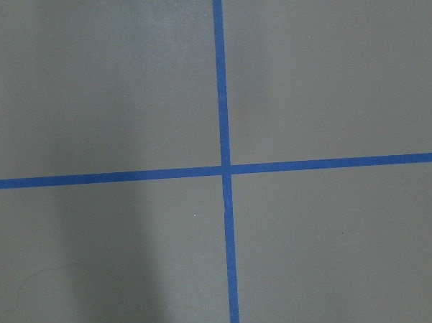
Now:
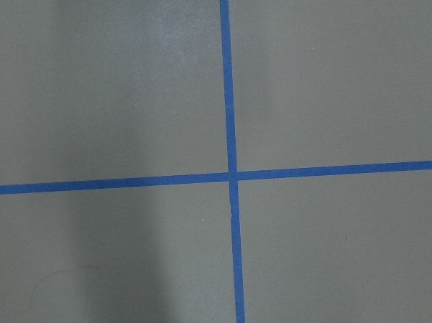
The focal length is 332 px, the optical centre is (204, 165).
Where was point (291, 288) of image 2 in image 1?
[286, 284]
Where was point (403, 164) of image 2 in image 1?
[401, 156]
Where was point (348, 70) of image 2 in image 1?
[345, 60]
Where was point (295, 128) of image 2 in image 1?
[290, 119]
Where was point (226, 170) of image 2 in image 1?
[219, 163]
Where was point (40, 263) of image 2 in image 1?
[27, 261]
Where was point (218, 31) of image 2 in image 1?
[211, 19]
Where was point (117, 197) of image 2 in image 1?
[106, 191]
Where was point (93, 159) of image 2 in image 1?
[81, 153]
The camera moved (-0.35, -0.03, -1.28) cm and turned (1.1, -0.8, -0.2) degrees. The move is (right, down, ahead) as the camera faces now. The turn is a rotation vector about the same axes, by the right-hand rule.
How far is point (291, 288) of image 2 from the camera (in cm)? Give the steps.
Match in image 1: (286, 284)
Lens distortion: small
Corrected for the turn = (286, 284) rotated by (-1.1, 0.8, 0.2) degrees = (291, 292)
Parallax in y = 292 - 288 = 4 px, too small to triangulate
Estimated depth ≈ 37.4 cm
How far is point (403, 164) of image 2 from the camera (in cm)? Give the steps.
Match in image 1: (401, 156)
Lens distortion: small
Corrected for the turn = (401, 156) rotated by (-1.1, 0.8, 0.2) degrees = (407, 163)
Parallax in x = 407 - 403 = 4 px, too small to triangulate
Estimated depth ≈ 37.6 cm
